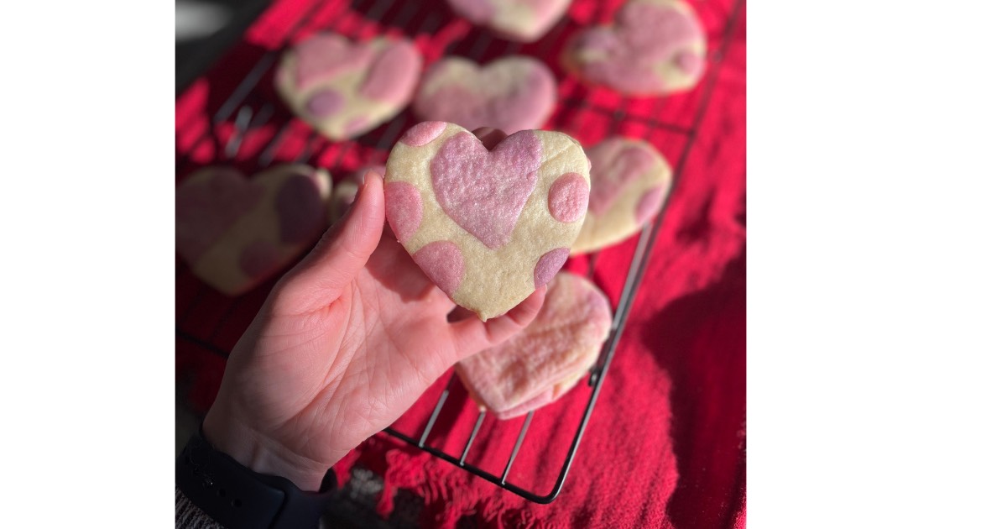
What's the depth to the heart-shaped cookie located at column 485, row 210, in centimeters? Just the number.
37.4
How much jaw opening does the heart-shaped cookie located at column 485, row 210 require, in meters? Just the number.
0.080
